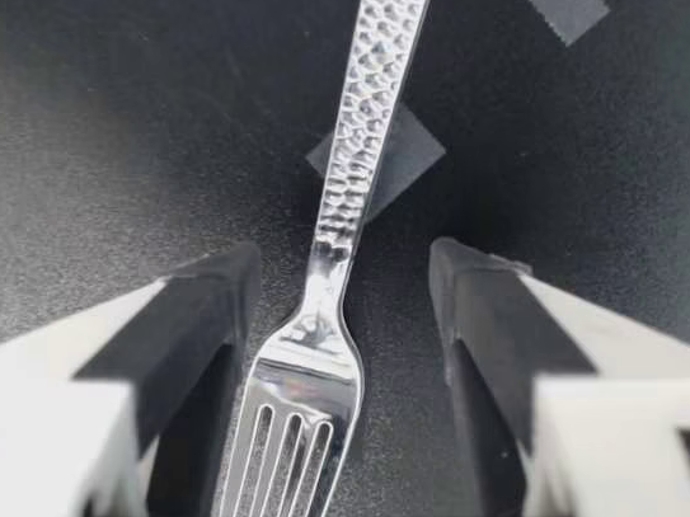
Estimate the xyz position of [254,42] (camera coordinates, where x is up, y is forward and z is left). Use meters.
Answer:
(0.043, 0.160, 0.018)

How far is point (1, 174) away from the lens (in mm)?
179

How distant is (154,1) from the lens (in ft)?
0.529

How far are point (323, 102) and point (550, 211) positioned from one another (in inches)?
1.98

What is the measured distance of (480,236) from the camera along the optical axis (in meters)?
0.166

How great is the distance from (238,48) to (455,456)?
0.100 metres

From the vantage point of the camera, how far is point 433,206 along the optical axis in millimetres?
165

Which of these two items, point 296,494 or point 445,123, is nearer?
point 445,123

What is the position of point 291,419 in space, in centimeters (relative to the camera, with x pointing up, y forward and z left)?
(-3.6, 18.2, 1.2)

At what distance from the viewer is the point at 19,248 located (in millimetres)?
184

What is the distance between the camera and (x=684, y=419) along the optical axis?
6.4cm

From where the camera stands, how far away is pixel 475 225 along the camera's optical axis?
165 millimetres

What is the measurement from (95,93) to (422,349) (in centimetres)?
8.8

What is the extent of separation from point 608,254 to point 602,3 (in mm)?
48

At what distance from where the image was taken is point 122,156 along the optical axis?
0.172 m

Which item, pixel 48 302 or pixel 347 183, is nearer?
pixel 347 183

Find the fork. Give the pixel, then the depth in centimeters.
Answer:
(357,179), 16.5 centimeters
